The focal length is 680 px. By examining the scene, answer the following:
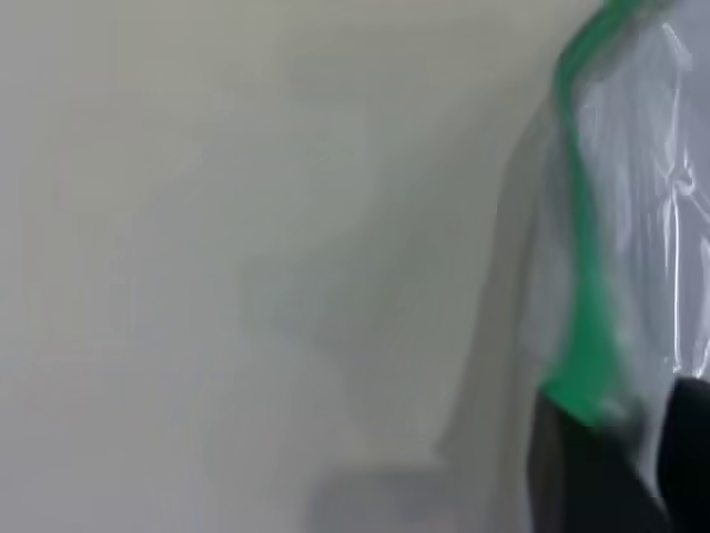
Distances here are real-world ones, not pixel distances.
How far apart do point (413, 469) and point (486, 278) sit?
0.072m

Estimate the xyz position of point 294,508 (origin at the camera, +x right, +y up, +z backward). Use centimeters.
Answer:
(-2.3, -7.9, -23.1)

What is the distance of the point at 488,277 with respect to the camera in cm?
24.7

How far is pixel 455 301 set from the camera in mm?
246

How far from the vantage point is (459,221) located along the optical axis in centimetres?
25.4

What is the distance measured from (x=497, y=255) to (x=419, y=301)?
0.033m

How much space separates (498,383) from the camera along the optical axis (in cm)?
23.6

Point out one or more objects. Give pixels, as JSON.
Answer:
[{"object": "bag", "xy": [605, 405]}]

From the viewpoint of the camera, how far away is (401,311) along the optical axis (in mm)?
247

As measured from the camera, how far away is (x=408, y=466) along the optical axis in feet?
0.757

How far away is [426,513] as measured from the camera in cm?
22.6

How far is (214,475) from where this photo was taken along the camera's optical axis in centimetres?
23.7

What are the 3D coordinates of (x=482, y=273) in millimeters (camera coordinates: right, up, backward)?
(44, 0, -248)
